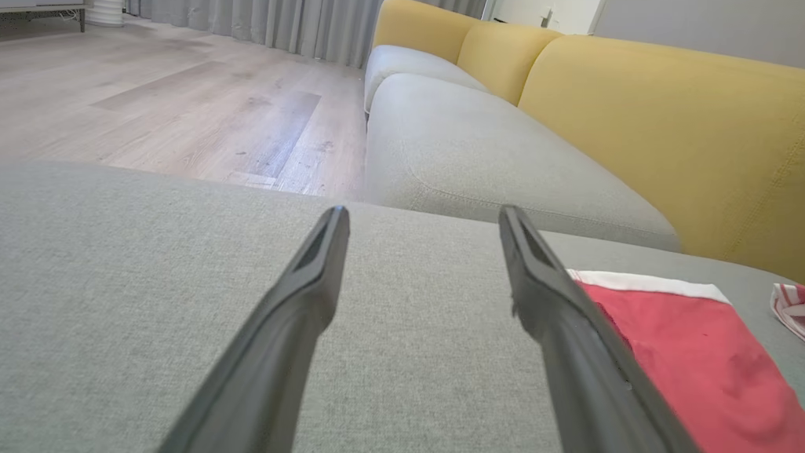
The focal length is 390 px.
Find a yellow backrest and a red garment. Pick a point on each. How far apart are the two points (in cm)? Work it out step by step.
Yellow backrest: pixel (757, 147), depth ≈ 66.0 cm
Red garment: pixel (705, 361), depth ≈ 23.3 cm
Gap in the image plane ≈ 45.4 cm
Depth gap = 66.0 - 23.3 = 42.7 cm
Straight-line distance = √(gap in the image plane² + depth gap²) = √(45.4² + 42.7²) = 62.3 cm
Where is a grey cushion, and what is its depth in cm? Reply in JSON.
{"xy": [464, 157], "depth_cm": 70.0}
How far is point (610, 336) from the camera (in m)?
0.067
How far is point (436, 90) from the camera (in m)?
1.272
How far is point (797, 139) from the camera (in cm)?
61.6
